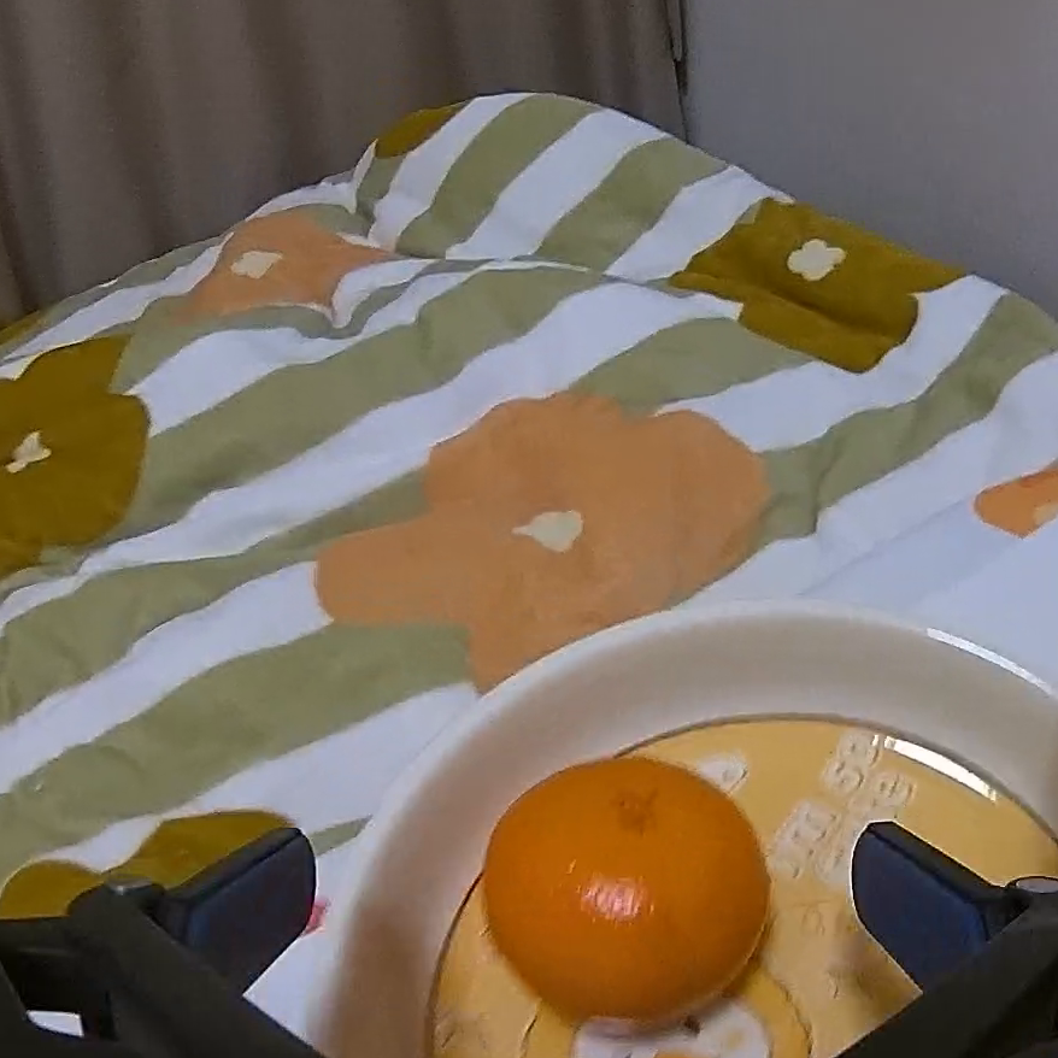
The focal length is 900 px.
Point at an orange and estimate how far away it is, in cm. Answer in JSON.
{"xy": [626, 881], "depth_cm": 16.8}
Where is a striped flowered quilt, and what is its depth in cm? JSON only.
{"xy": [163, 576], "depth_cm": 57.0}
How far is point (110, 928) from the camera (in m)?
0.084
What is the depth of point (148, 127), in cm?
87.6
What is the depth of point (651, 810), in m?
0.176
